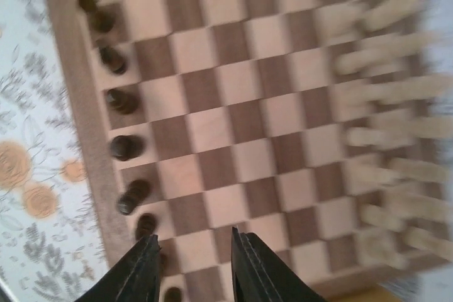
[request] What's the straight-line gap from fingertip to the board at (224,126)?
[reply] 5.0 in.
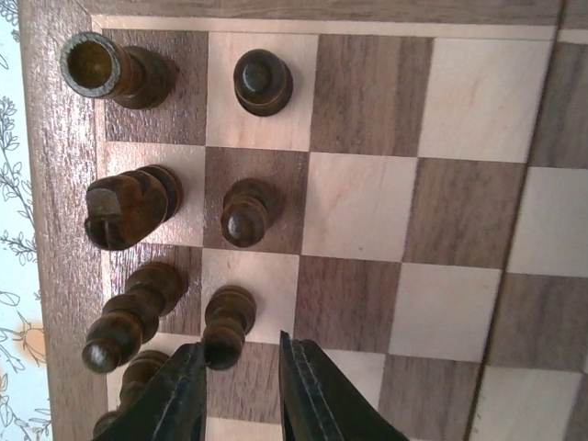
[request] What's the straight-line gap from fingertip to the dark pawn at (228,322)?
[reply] 0.5 in.
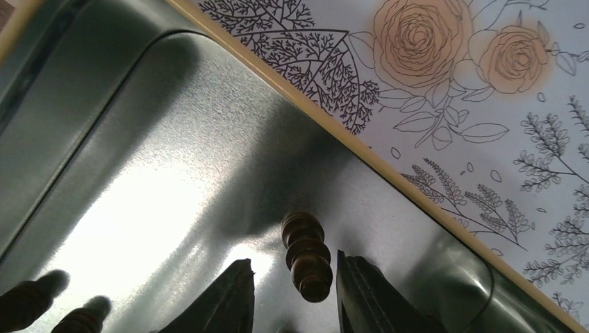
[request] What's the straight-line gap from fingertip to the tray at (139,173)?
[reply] 2.9 in.
